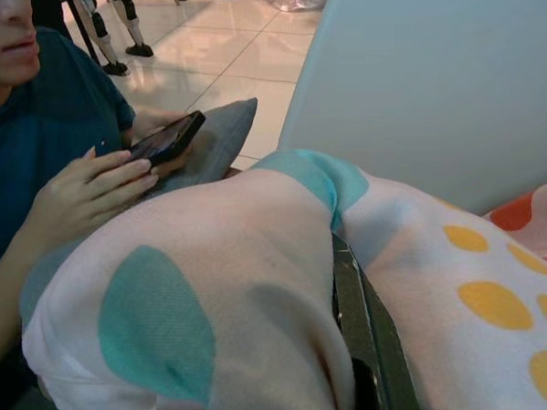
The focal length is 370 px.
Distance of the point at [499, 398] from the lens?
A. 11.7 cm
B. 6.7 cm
B. 6.7 cm

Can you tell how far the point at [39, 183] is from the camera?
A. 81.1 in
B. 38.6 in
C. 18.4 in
C. 18.4 in

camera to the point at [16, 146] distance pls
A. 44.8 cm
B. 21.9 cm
A. 44.8 cm

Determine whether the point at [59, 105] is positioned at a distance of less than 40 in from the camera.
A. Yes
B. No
A. Yes

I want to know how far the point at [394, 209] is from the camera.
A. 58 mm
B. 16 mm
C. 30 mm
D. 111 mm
D. 111 mm

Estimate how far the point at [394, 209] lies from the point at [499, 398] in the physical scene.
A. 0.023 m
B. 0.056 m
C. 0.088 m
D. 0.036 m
B. 0.056 m

